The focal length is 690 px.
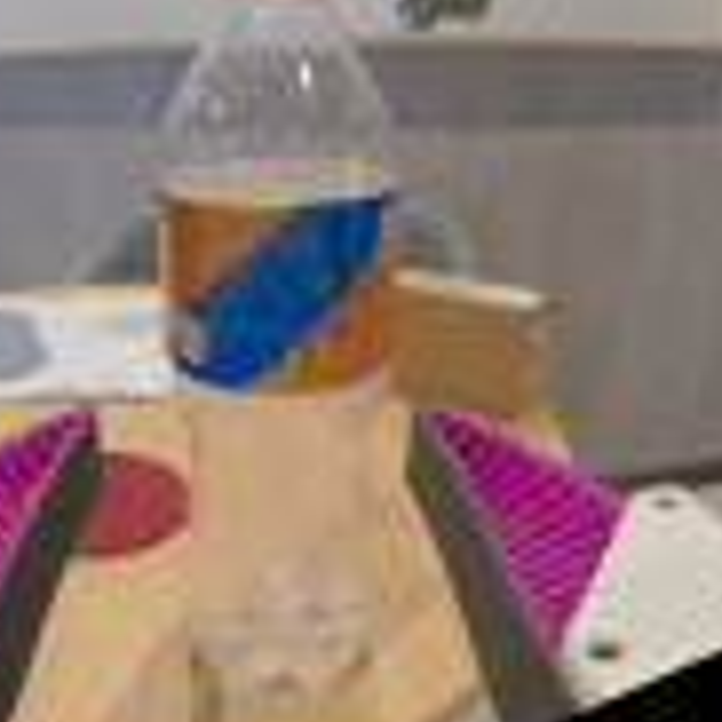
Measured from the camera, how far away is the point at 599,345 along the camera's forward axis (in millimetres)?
1482

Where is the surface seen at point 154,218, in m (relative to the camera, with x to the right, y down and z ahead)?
(-0.369, -0.249, 1.188)

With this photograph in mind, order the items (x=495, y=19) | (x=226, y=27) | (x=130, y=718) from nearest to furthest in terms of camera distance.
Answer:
(x=226, y=27), (x=130, y=718), (x=495, y=19)

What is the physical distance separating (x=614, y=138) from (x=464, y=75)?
341 mm

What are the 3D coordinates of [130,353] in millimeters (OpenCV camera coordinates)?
(-167, -1, 496)

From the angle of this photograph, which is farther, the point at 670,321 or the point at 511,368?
the point at 670,321

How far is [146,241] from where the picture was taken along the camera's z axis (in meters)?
1.169

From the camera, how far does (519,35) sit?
3.863 ft

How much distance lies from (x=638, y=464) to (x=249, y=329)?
5.427 ft

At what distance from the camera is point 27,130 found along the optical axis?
1.327m

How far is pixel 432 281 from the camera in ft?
1.419

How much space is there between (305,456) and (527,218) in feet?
4.141

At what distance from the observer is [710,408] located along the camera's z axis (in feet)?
5.128

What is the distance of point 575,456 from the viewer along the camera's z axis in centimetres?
160.9

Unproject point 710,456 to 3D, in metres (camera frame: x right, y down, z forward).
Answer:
(0.899, 0.306, 1.625)

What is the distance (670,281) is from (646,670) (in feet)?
4.924

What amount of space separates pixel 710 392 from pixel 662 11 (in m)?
0.887

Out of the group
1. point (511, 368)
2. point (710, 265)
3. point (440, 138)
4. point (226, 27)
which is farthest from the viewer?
point (710, 265)

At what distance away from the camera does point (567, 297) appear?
1433mm

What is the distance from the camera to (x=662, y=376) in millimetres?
1521

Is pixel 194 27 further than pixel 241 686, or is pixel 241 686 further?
pixel 194 27

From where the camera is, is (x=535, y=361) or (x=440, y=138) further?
(x=440, y=138)

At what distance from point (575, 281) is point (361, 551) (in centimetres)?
129.5
